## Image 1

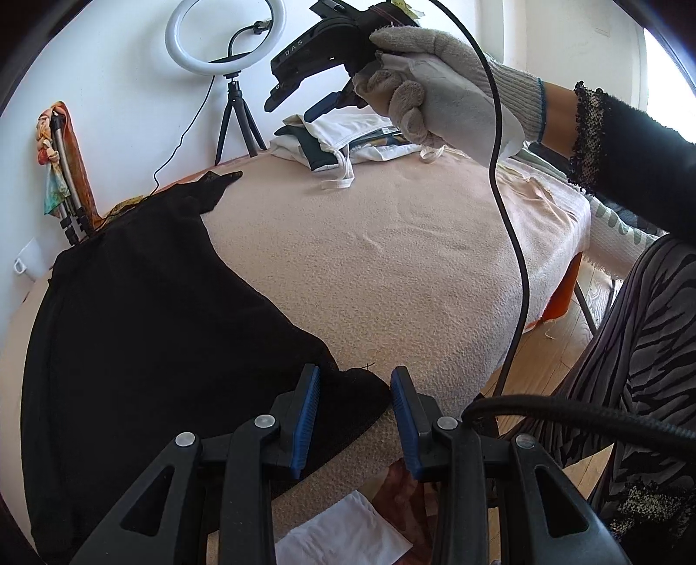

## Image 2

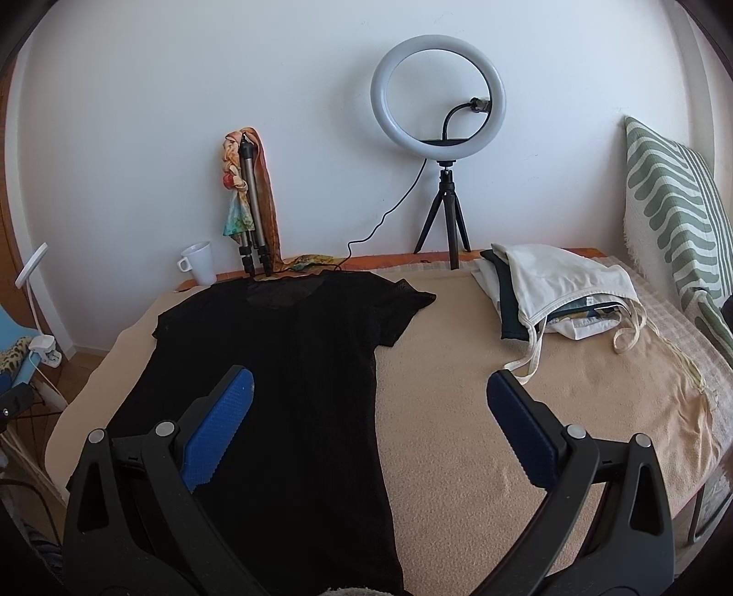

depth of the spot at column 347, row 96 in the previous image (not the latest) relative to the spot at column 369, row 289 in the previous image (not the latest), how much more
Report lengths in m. 0.049
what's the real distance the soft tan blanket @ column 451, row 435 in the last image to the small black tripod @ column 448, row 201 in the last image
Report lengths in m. 0.432
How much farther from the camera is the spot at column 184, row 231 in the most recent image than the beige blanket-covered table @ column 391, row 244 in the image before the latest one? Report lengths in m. 0.411
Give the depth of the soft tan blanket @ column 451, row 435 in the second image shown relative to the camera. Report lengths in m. 0.239
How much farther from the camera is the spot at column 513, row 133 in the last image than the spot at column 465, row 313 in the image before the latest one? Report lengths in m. 0.333
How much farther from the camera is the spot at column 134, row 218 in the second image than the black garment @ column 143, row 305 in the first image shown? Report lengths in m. 0.428
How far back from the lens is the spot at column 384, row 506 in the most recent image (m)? 0.175
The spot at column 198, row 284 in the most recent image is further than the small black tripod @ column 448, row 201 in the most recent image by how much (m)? 0.105
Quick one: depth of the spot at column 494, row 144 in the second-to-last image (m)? 0.135
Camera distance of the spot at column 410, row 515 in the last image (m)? 0.175
